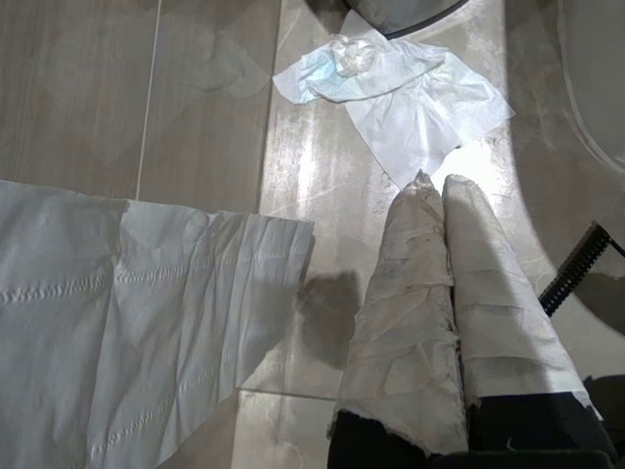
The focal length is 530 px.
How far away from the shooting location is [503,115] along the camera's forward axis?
0.596 m

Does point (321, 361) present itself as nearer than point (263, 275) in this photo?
No

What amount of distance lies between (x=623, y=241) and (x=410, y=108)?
30.3cm

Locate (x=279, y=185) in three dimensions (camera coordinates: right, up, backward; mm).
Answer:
(-39, 60, -638)

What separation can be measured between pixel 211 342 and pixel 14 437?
0.418 feet

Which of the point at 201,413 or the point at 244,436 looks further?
the point at 244,436

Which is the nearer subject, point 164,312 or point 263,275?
point 164,312

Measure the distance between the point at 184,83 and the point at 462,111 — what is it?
33.4 centimetres

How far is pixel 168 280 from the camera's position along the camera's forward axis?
0.197m

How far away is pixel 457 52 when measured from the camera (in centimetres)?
60.4

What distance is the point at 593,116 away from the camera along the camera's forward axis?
550 mm

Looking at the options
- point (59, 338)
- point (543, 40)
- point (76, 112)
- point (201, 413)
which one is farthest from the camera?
point (543, 40)

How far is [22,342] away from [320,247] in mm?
507

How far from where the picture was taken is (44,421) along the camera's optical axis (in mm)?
141

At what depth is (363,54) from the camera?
0.604 meters

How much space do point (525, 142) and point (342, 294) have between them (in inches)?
11.30

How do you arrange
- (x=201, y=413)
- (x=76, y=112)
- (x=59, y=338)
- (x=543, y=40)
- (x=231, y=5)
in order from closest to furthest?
(x=59, y=338) < (x=201, y=413) < (x=76, y=112) < (x=231, y=5) < (x=543, y=40)

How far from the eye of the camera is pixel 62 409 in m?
0.148

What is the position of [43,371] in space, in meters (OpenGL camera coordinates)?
(-0.066, -0.034, -0.139)

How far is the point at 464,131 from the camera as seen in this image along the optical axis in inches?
23.68

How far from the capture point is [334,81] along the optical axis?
0.621m

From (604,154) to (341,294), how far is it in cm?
35.7

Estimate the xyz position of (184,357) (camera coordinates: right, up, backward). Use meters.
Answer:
(-0.052, -0.051, -0.224)
